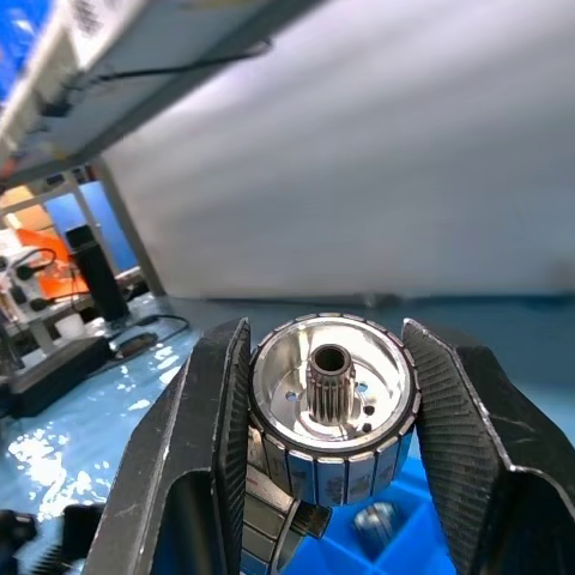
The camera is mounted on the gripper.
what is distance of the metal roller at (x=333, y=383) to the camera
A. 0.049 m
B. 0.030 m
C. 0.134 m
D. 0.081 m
D.
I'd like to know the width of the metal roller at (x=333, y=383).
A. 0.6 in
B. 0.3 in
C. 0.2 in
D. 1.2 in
D.
